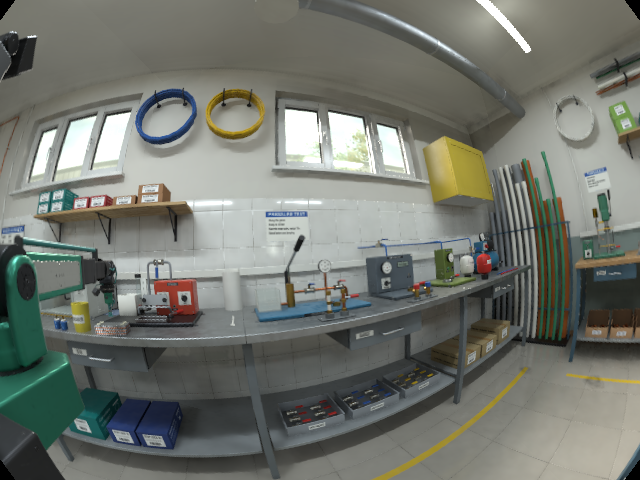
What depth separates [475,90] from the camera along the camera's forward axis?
6.025ft

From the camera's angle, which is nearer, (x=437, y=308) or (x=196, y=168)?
(x=196, y=168)

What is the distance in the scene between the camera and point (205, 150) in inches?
57.35

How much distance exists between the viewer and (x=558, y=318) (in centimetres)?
152.6

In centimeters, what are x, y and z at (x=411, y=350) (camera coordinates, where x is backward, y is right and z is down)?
(-185.6, 83.4, 100.7)

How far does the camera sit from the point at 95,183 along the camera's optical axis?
112.1 centimetres

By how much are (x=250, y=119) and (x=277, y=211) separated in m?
0.780

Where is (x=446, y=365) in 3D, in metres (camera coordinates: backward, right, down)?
(-1.463, 0.991, 0.983)

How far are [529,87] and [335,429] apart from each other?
367.0 centimetres

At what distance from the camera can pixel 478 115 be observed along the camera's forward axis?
2307 mm

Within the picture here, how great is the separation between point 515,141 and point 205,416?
398.4 centimetres

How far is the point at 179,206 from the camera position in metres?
1.177

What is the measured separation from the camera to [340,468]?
814 millimetres

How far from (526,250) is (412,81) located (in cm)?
217.7

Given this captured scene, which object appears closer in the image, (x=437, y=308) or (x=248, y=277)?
(x=248, y=277)

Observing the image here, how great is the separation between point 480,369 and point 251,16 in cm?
341.7

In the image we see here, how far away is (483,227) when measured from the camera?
245.8 centimetres

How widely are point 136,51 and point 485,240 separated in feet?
11.493

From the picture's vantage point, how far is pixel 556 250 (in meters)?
1.510

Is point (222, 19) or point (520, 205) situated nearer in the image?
point (222, 19)

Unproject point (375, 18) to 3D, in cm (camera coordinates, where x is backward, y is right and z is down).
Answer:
(-98.8, 35.5, -141.8)

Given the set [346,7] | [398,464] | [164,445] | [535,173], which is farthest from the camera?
[535,173]

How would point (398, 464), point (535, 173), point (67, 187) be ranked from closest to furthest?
point (398, 464) < point (67, 187) < point (535, 173)
